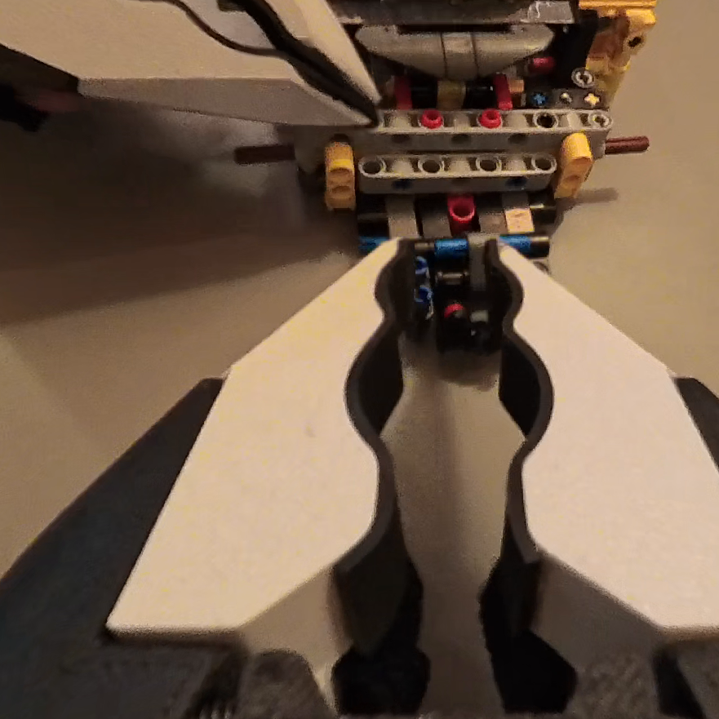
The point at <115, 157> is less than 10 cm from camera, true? No
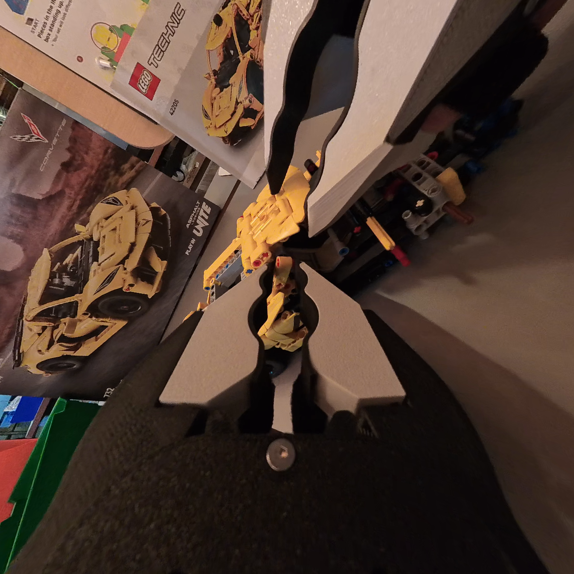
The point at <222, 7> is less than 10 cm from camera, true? No
